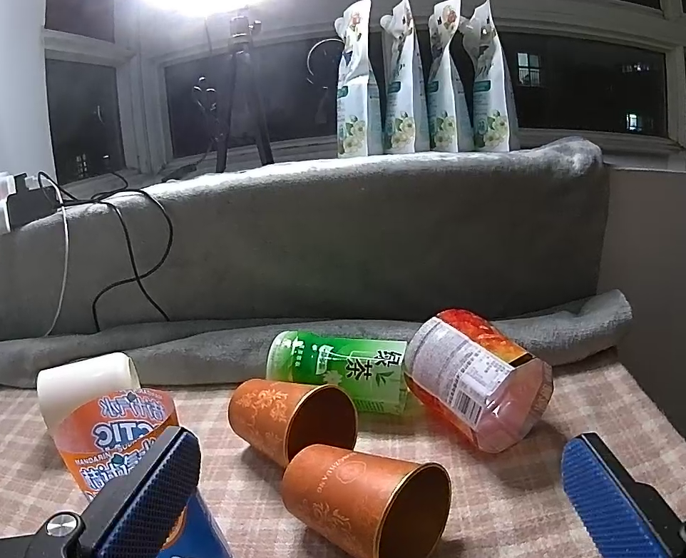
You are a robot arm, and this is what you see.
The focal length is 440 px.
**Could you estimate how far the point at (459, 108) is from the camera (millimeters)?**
552 mm

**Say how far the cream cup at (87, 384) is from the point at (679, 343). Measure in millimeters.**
688 mm

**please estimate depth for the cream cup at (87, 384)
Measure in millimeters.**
346 mm

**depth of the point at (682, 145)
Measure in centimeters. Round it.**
104 cm

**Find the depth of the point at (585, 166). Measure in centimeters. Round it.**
39 cm

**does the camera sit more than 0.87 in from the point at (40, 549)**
Yes

